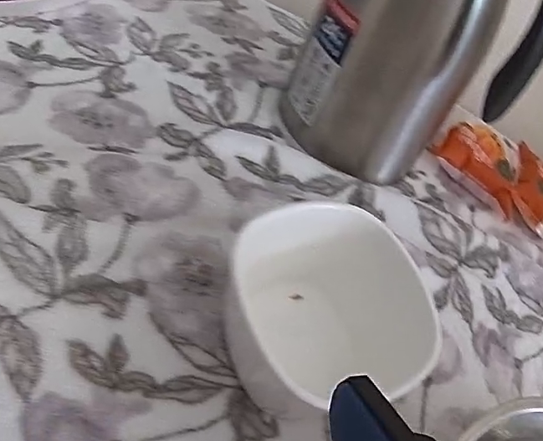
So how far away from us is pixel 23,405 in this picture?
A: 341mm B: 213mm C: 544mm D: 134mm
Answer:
B
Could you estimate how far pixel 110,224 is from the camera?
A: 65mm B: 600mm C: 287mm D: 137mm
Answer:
C
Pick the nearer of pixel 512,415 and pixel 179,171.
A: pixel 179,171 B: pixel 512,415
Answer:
B
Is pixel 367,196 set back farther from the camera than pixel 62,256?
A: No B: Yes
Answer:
B
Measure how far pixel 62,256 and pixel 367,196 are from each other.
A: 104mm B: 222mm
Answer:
B
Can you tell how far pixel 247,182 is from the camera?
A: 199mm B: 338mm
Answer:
B
